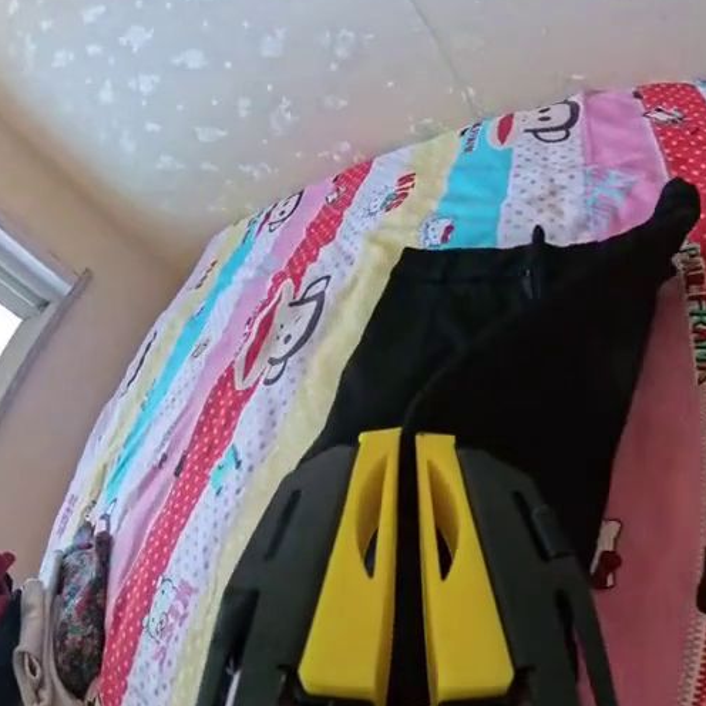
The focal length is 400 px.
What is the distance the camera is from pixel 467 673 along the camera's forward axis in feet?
0.158

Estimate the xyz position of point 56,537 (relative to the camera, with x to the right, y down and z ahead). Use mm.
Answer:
(-685, 361, 697)

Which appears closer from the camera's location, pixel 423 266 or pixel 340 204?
pixel 423 266

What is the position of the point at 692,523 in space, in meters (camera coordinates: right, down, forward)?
(0.196, 0.088, 0.160)

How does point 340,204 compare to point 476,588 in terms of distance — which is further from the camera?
point 340,204

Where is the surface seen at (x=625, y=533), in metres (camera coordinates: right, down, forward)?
(0.161, 0.099, 0.181)

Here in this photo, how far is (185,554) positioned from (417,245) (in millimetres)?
454

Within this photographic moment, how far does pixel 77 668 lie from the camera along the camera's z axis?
364 mm

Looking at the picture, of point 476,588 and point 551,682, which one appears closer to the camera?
point 551,682

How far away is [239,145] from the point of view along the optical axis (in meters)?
0.913

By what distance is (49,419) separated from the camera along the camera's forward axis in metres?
1.084

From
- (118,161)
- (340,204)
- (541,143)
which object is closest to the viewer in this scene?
(541,143)

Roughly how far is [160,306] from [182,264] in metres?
0.173

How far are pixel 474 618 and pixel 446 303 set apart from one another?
12.99 inches

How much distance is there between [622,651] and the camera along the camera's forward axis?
5.44 inches

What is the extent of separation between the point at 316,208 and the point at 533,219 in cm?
49.1

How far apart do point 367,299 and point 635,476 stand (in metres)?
0.347

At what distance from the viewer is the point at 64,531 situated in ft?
2.226

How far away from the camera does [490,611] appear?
5.8cm

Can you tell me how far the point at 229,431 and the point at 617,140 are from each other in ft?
2.059

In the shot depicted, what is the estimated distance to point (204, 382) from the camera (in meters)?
0.623

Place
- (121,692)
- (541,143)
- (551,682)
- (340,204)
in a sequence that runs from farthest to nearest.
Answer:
(340,204), (541,143), (121,692), (551,682)

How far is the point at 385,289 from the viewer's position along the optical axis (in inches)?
17.26
